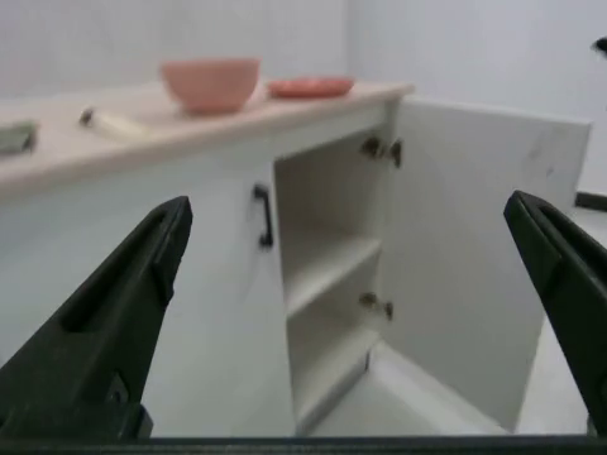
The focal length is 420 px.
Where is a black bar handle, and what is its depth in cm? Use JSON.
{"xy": [261, 190], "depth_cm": 63.9}
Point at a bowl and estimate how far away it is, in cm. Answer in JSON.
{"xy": [210, 82], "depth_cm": 56.9}
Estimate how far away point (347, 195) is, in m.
1.032
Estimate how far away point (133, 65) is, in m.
1.047
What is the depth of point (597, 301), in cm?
8.8
